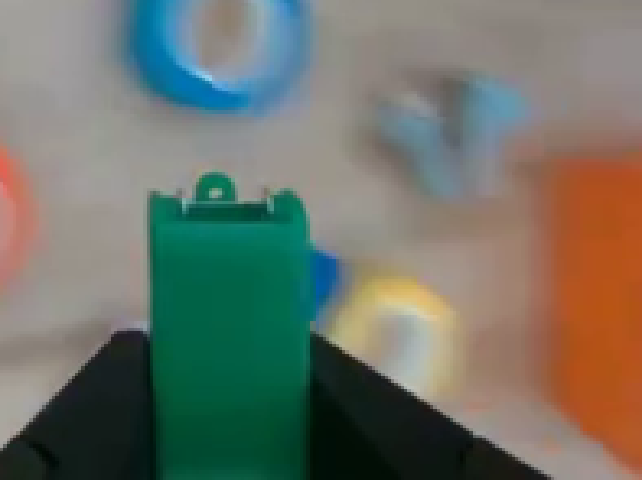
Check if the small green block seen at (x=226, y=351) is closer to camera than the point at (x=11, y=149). Yes.
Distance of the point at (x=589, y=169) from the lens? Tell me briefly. 39.4 cm from the camera.
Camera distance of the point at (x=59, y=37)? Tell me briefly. 28.4 cm or so.
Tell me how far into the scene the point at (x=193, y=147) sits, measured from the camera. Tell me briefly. Maybe 32.1 cm.
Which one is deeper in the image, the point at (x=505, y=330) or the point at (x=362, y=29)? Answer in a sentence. My answer is the point at (x=505, y=330).
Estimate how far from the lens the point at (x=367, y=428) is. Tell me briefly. About 8.1 cm.
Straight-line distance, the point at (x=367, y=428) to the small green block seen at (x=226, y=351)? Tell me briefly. About 1.8 cm apart.
